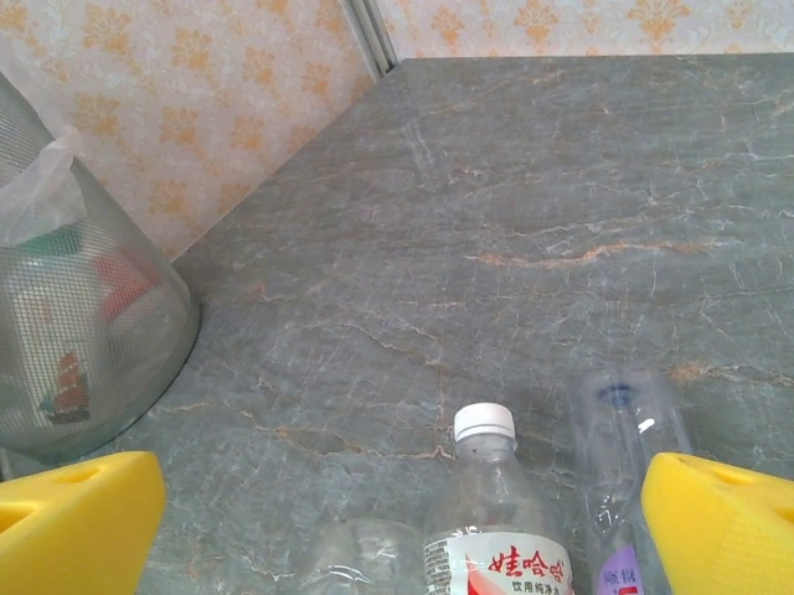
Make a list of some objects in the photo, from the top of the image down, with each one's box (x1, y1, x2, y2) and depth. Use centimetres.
- clear plastic bag: [0, 35, 86, 248], 33.0 cm
- metal mesh trash bin: [0, 73, 200, 462], 37.9 cm
- plastic water bottle: [571, 364, 691, 595], 24.6 cm
- plastic water bottle: [424, 403, 572, 595], 19.9 cm
- clear plastic cup: [293, 518, 424, 595], 23.8 cm

